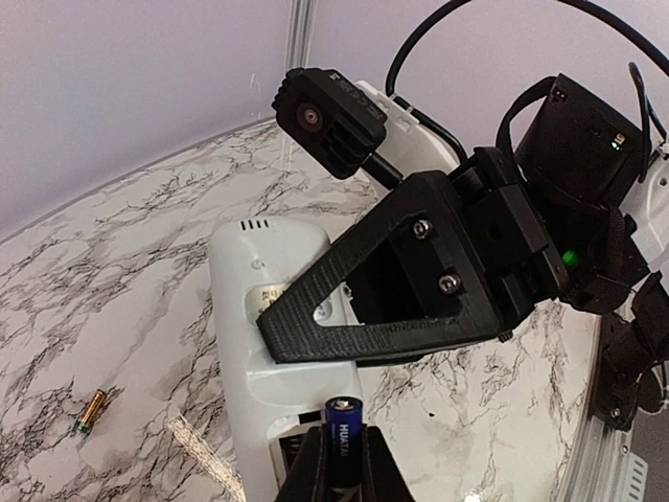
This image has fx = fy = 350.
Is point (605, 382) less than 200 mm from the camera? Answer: no
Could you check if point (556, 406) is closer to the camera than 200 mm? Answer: no
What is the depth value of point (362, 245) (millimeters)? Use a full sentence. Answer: The z-distance from the camera to point (362, 245) is 112 mm.
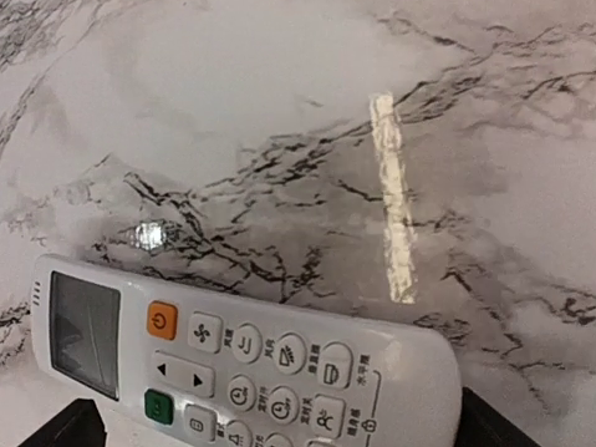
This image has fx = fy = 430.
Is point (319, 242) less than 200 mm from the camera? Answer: yes
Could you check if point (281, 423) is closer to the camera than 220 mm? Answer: yes
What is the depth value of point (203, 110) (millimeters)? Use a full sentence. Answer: The z-distance from the camera to point (203, 110) is 136 mm.
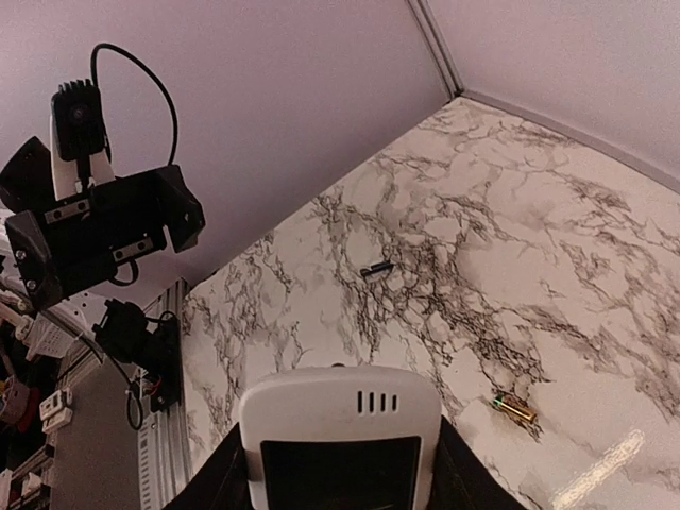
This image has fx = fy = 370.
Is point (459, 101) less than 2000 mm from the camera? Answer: yes
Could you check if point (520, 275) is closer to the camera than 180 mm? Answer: no
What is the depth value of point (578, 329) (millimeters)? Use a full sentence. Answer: The z-distance from the camera to point (578, 329) is 292 mm.
